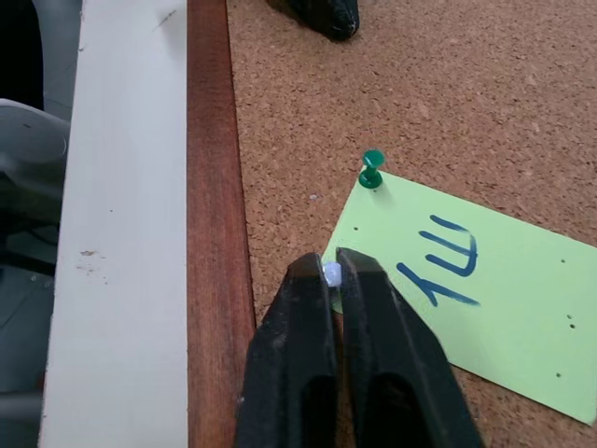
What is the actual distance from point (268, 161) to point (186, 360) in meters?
0.067

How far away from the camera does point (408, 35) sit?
6.22 inches

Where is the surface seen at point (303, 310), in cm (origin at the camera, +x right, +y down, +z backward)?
(0.2, 1.7, -7.3)

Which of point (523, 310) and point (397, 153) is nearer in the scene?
point (523, 310)

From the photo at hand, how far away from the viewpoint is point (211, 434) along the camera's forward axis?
0.085 metres

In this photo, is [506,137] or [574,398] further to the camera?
[506,137]

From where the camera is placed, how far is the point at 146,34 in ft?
0.534

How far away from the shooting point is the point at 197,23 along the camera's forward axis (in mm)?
160

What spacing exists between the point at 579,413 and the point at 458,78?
0.118 m

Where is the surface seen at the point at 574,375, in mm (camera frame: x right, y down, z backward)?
(71, 38, -92)

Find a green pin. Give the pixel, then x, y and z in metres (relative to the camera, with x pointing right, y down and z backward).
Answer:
(373, 168), at (0.025, -0.018, -0.115)

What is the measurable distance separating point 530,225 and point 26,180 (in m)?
0.327

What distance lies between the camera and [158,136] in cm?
13.4

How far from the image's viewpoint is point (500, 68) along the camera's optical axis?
5.81 inches

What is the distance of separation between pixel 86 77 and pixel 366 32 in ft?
0.387

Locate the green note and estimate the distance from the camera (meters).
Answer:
(467, 289), 0.103 meters

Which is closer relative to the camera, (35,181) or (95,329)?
(95,329)

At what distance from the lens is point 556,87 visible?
0.142 m

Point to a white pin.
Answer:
(330,273)

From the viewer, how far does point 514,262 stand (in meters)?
0.107
